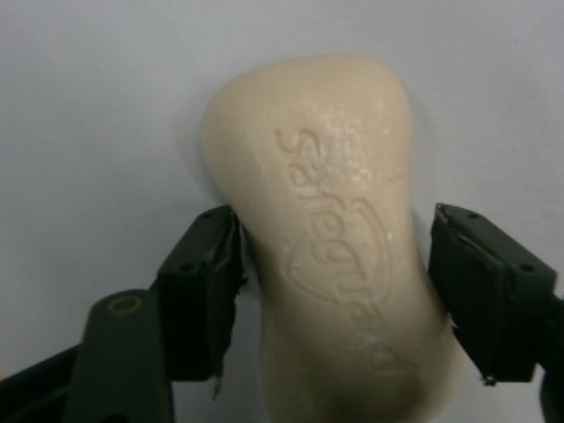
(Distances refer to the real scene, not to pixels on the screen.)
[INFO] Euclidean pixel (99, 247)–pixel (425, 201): 99 mm.
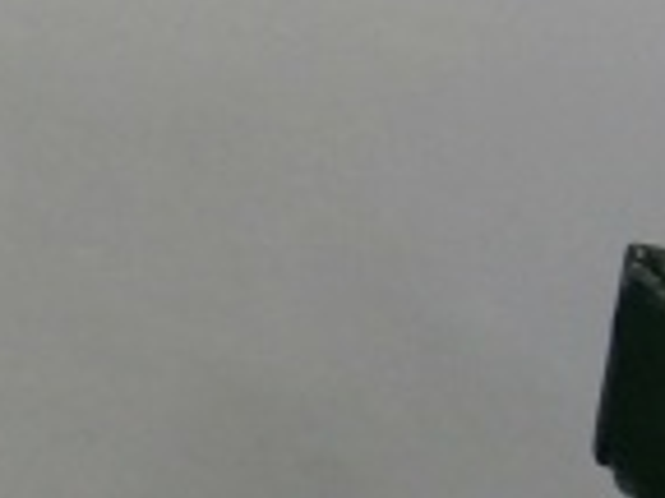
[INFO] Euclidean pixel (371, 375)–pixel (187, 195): 49 mm.
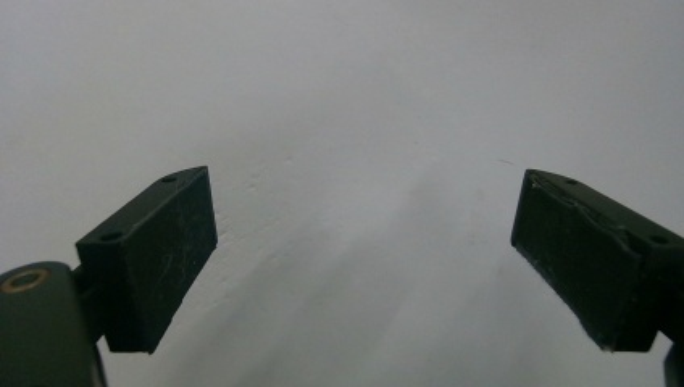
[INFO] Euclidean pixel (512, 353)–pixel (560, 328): 21 mm.
